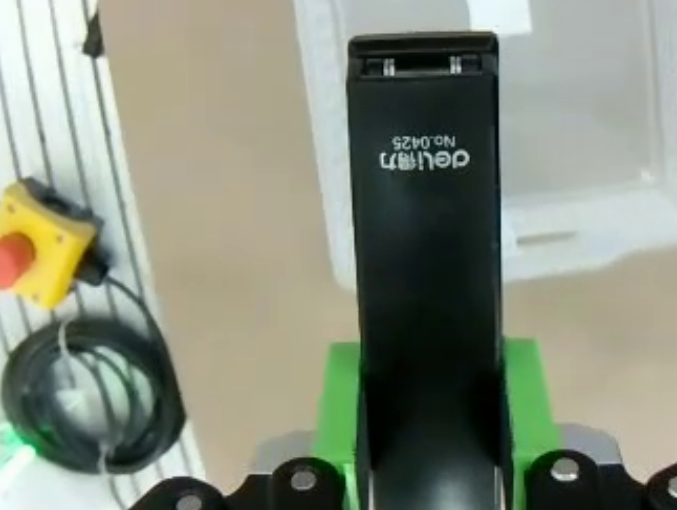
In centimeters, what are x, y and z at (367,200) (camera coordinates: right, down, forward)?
(0.5, -0.9, 12.9)

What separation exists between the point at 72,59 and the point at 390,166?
1.703 ft

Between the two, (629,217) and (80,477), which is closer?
(629,217)

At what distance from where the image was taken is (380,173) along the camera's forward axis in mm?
127

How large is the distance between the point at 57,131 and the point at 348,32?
0.291m

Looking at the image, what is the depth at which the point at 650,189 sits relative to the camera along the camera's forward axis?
436mm

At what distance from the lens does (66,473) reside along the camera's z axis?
0.652 meters

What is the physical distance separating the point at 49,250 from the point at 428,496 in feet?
1.615

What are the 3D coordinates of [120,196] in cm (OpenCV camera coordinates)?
(-17.7, -4.5, 60.1)

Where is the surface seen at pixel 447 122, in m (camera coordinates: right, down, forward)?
(0.018, -0.022, 0.124)

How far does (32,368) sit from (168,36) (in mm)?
339

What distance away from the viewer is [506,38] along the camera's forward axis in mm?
421

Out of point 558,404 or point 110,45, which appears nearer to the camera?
point 110,45

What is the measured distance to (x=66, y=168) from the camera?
23.68 inches

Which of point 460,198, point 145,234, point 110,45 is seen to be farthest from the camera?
point 145,234

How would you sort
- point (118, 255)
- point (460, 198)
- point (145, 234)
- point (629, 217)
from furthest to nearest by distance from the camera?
point (118, 255)
point (145, 234)
point (629, 217)
point (460, 198)

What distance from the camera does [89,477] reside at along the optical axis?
0.655 meters

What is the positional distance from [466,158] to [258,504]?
65 millimetres

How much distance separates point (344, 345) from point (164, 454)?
0.562 metres

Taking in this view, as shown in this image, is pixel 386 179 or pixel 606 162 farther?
pixel 606 162

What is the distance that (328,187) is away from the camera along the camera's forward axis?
38.2 cm

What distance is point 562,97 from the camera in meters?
0.429

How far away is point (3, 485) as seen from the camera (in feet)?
1.957
